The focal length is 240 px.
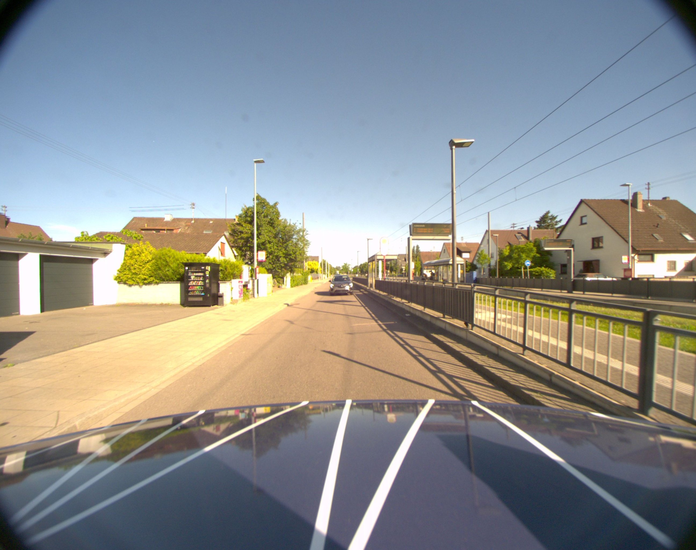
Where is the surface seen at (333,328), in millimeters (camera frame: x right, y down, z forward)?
(-516, 1627, 7831)

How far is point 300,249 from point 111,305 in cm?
1680

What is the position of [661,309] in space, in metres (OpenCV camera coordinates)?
(10.91, 1.10, 8.54)

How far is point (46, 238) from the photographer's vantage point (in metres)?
32.0

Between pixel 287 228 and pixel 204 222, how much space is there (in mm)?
22385

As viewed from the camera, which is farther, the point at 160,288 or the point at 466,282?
the point at 466,282

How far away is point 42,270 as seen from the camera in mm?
8925

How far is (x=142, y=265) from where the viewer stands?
11.5 metres

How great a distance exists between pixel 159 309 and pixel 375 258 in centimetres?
1311

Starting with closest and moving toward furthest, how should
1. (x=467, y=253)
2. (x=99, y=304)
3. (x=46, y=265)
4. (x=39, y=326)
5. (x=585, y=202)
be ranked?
1. (x=39, y=326)
2. (x=46, y=265)
3. (x=99, y=304)
4. (x=585, y=202)
5. (x=467, y=253)

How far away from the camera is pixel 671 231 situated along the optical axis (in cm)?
2529

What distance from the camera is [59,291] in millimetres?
9537

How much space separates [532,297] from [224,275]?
1689 centimetres

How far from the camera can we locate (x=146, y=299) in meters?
11.6

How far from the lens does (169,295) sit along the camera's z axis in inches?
458

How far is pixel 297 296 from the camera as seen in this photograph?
18593mm

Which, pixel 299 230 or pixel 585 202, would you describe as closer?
pixel 299 230

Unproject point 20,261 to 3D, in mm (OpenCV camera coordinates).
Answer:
(-11096, -538, 8234)

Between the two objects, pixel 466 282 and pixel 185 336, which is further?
pixel 466 282

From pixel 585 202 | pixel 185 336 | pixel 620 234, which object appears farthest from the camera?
pixel 585 202

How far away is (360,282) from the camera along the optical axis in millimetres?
29822

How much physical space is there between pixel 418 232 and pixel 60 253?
45.3 feet

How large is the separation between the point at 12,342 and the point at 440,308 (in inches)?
408
